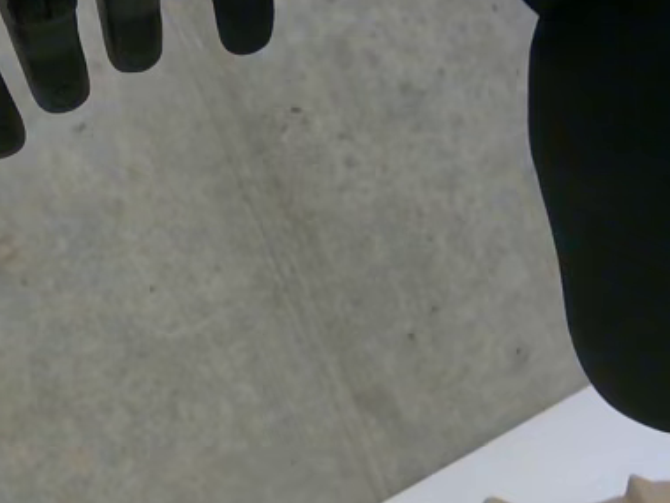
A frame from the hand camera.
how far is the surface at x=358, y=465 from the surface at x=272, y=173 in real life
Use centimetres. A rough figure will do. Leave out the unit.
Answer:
33
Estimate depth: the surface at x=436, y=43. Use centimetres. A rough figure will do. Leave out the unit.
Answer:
79
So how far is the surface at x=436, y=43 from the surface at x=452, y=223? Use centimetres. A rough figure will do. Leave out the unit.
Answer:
20
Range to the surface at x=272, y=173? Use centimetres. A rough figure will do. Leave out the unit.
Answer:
73
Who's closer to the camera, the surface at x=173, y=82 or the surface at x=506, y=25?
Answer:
surface at x=173, y=82
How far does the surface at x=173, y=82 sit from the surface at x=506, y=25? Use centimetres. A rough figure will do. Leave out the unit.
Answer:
38
